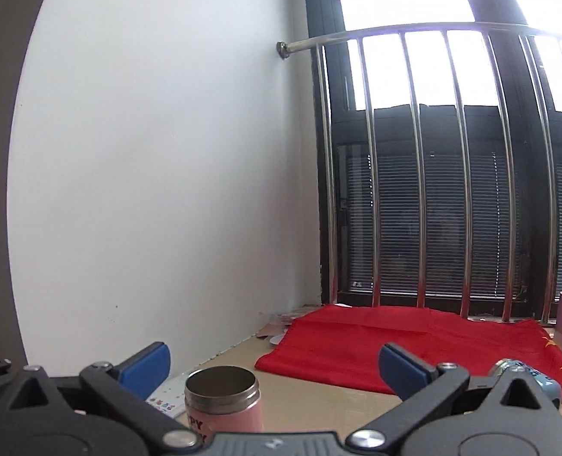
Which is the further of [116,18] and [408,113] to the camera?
[408,113]

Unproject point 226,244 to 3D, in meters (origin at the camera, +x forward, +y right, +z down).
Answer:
(0.685, -0.118, 0.034)

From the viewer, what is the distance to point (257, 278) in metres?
0.794

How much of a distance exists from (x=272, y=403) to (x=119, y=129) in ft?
1.596

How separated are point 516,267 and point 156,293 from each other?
2.996 feet

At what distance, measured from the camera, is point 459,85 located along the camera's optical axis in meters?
0.715

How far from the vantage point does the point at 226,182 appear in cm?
69.0

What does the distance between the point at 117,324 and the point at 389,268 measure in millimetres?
725

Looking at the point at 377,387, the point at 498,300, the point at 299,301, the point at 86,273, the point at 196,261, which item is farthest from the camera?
the point at 299,301

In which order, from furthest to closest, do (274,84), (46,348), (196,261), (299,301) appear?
(299,301) > (274,84) > (196,261) > (46,348)

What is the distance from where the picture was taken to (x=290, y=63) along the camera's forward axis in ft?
3.299

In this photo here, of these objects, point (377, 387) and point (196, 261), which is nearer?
point (377, 387)

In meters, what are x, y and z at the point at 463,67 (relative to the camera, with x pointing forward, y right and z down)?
(0.764, 0.541, -0.504)

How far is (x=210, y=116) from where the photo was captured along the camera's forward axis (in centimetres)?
63.9

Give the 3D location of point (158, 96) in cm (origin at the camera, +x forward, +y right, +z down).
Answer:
(50.8, -21.4, -24.0)

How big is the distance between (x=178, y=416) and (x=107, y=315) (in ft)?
0.597

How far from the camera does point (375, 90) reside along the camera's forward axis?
88.0 centimetres

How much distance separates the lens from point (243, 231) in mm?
747

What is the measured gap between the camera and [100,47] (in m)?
0.388

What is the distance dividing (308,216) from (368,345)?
52.2 centimetres

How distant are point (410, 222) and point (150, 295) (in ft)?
2.285

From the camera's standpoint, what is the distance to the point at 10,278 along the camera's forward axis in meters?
0.280

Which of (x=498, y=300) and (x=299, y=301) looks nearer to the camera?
(x=498, y=300)
